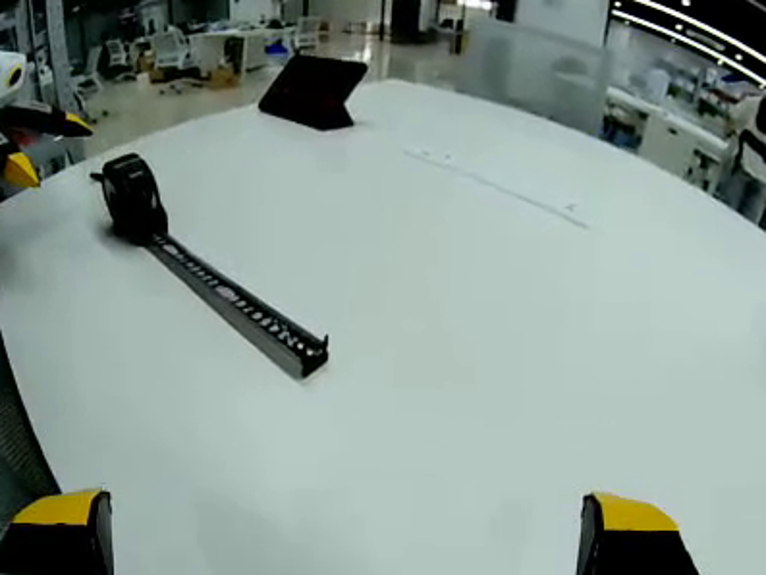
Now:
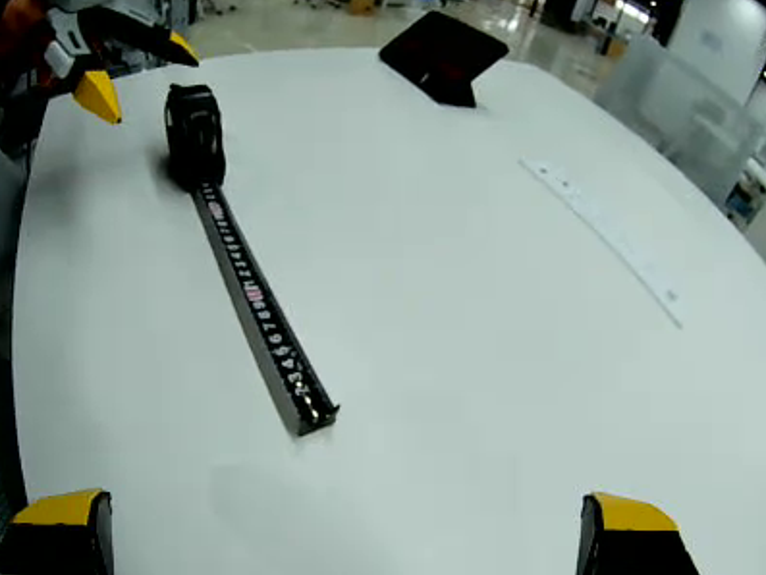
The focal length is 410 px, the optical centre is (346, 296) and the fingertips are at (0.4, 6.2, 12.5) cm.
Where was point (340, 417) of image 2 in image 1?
[331, 350]
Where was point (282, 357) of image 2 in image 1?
[268, 326]
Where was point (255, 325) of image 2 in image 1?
[238, 313]
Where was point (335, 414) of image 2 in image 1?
[326, 348]
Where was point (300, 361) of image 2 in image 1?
[283, 323]
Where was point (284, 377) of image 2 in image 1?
[276, 337]
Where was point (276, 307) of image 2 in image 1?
[248, 295]
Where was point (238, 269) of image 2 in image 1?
[206, 281]
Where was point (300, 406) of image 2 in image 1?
[297, 352]
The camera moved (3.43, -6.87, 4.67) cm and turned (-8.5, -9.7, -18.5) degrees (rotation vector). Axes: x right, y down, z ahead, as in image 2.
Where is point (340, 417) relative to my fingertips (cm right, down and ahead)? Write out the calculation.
In image 1: (331, 350)
Lens distortion: small
Corrected for the turn = (331, 350) rotated by (8.5, 9.7, 18.5) degrees = (393, 294)
Parallax in y = 294 − 417 = -123 px
Pixels from centre = 294 − 296 = -2 px
Depth = (focal length × move down − pixels from centre × move ahead) ÷ parallax = (410 × (-6.87) − (-2) × 4.67) ÷ (-123) = (-2816.7 − (-9.34)) ÷ (-123) = -2807.36 ÷ (-123) = 22.8 cm
Right of the camera ≈ -0.3 cm
Down from the camera ≈ 7.0 cm
From the fingertips = (right, down, depth) − fingertips = (-0.3, 7.0, 22.8) − (0.4, 6.2, 12.5) = (-0.7, 0.8, 10.3) cm
Between the fingers? no
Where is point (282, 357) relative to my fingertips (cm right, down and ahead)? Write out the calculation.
In image 1: (268, 326)
Lens distortion: small
Corrected for the turn = (268, 326) rotated by (8.5, 9.7, 18.5) degrees = (341, 251)
Parallax in y = 251 − 357 = -106 px
Pixels from centre = 251 − 296 = -45 px
Depth = (focal length × move down − pixels from centre × move ahead) ÷ parallax = (410 × (-6.87) − (-45) × 4.67) ÷ (-106) = (-2816.7 − (-210.15)) ÷ (-106) = -2606.55 ÷ (-106) = 24.6 cm
Right of the camera ≈ -3.9 cm
Down from the camera ≈ 3.8 cm
From the fingertips = (right, down, depth) − fingertips = (-3.9, 3.8, 24.6) − (0.4, 6.2, 12.5) = (-4.3, -2.4, 12.1) cm
Between the fingers? no
